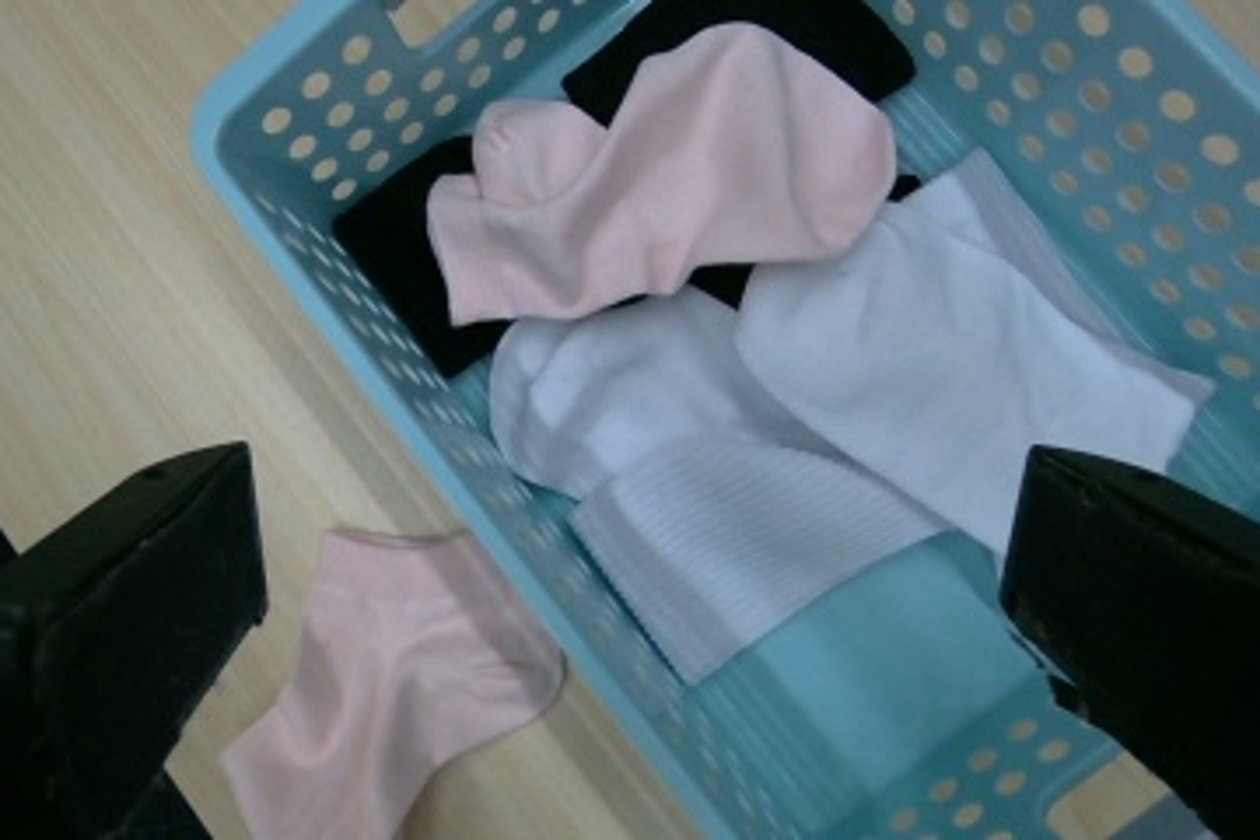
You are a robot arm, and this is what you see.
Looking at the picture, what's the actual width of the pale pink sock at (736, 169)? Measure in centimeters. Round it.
6 cm
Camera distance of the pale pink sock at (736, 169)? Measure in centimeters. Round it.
23 cm
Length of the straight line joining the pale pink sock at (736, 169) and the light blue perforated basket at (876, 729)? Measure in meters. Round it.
0.19 m
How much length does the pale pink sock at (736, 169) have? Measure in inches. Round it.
6 in
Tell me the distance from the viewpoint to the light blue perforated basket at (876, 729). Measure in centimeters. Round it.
25 cm
